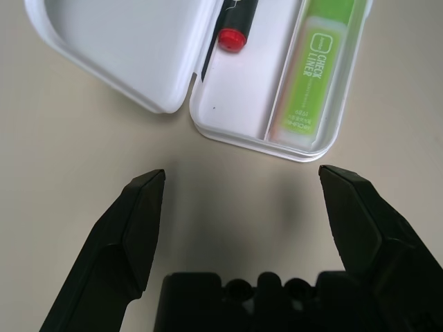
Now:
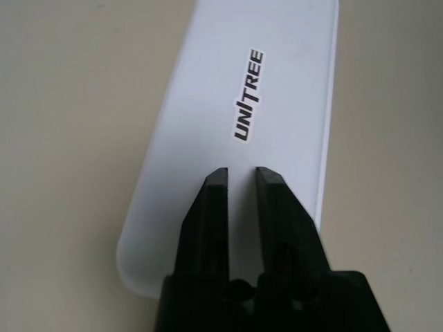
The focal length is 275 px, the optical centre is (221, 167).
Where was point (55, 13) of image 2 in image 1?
out of view
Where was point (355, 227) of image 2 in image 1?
[385, 99]
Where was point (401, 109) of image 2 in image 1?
out of view
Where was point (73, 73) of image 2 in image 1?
out of view
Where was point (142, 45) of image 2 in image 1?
out of view
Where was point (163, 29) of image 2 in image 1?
out of view
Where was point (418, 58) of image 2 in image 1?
out of view
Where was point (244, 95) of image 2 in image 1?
out of view
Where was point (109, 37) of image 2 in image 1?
out of view
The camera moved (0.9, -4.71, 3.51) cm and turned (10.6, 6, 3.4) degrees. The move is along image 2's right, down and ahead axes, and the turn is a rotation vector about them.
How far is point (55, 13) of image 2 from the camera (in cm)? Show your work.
Match in image 1: out of view, so can't triangulate
Depth by eye ≈ 18.3 cm
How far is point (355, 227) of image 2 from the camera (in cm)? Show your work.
Match in image 1: (385, 99)
Lens distortion: small
Corrected for the turn = (385, 99) rotated by (-10.6, -6, -3.4) degrees = (342, 145)
Parallax in y = 145 − 227 = -82 px
Pixels from centre = 145 − 167 = -22 px
Depth = (focal length × move down − pixels from centre × move ahead) / parallax = (275 × (-4.71) − (-22) × 3.51) / (-82) = (-1295.25 − (-77.22)) / (-82) = -1218.03 / (-82) = 14.9 cm
